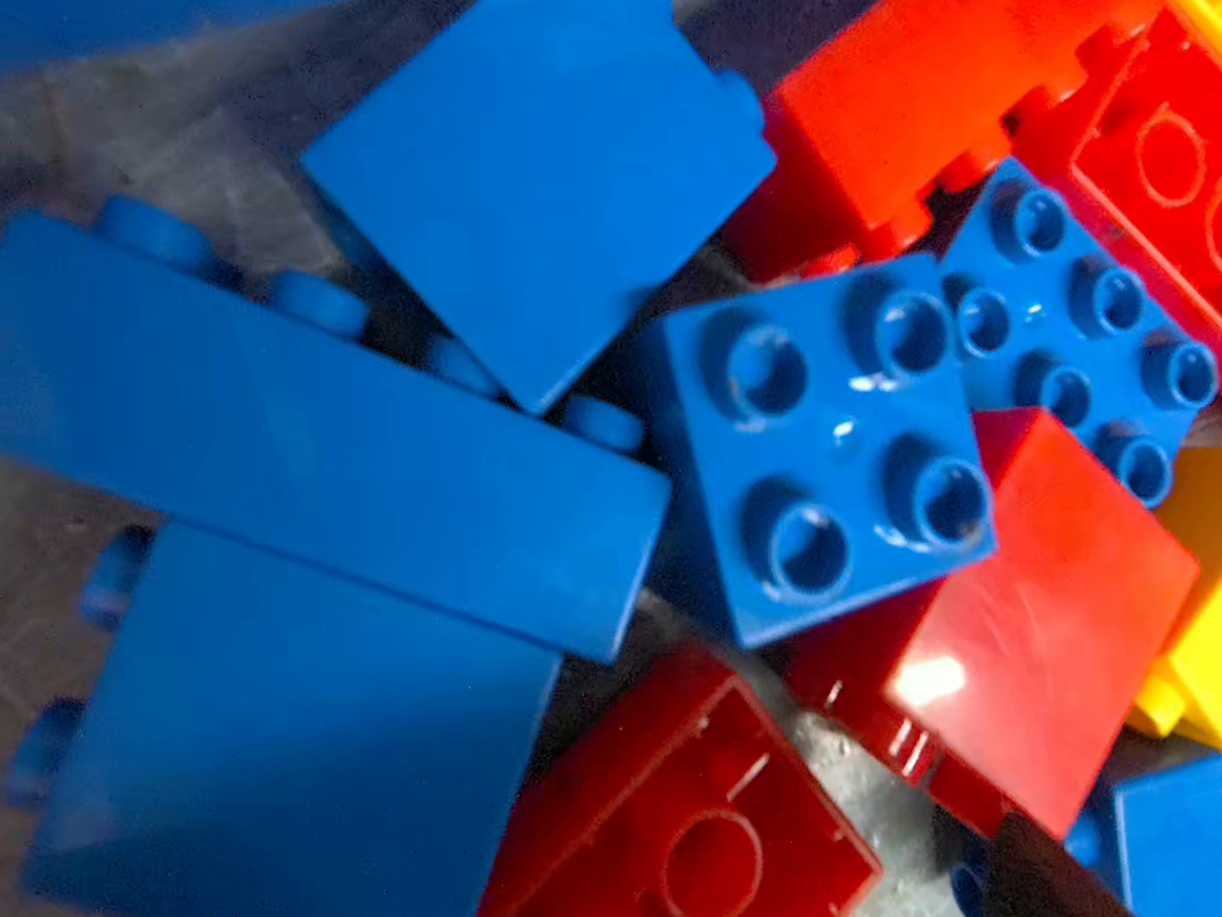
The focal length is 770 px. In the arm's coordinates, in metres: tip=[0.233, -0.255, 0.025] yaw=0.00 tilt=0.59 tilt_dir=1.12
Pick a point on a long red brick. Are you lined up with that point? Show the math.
Long red brick: at (626, 906)
Going straight down, the gripper lands at: (646, 854)
Gap right in the picture ~ -0.004 m
Gap up in the picture ~ -0.002 m
Picture right, in the arm's axes = (cos(yaw), sin(yaw)) = (cos(0.00), sin(0.00)) = (1.000, 0.000)
Picture up, in the arm's axes = (-sin(yaw), cos(yaw)) = (0.000, 1.000)
Move = gap right * picture right + gap up * picture up = -0.004 * (1.000, 0.000) + (-0.002) * (0.000, 1.000) = (-0.004, -0.002) m
Goal = tip + move = (0.233, -0.255) + (-0.004, -0.002) = (0.229, -0.257) m
Length of the move = sqrt((-0.004)**2 + (-0.002)**2) = 0.004 m
Lined up (within 0.02 m)? 0.004 < 0.02, so yes
